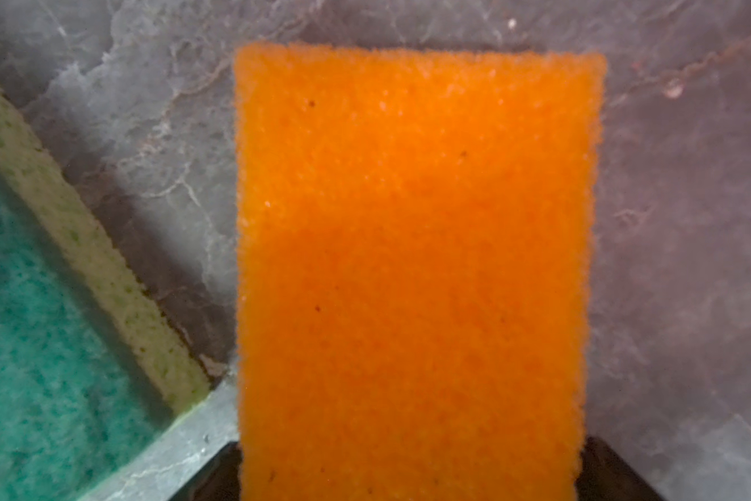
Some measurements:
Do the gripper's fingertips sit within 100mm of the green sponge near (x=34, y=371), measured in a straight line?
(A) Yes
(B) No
A

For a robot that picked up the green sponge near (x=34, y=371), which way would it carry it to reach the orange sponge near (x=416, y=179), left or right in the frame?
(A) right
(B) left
A

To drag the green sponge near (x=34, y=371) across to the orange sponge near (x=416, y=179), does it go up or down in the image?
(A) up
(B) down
A

